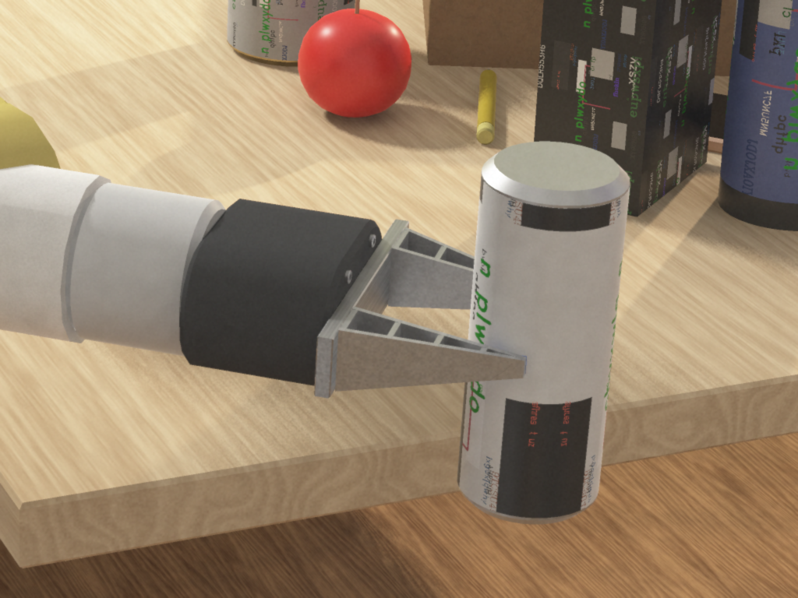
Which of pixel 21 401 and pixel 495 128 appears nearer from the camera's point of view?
pixel 21 401

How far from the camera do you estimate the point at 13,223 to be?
108.5 cm

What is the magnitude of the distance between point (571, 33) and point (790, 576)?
3.982 feet

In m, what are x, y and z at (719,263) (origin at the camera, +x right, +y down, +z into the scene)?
(0.157, -0.017, 1.439)

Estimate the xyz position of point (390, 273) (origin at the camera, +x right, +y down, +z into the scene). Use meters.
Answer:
(-0.003, -0.010, 1.113)

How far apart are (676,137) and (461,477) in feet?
1.51

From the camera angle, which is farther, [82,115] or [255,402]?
[82,115]

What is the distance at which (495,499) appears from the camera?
1.08 meters

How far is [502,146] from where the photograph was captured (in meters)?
1.57

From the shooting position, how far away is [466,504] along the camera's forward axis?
269.0 centimetres

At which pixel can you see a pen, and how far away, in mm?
(486,107), 1601 mm

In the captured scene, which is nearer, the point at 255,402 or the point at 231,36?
the point at 255,402

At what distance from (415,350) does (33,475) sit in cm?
22.6

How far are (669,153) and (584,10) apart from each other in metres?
0.10

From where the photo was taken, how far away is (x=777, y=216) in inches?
58.29

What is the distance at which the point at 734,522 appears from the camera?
2684 millimetres

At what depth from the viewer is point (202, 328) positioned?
1.06 meters

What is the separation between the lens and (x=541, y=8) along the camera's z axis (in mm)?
1676
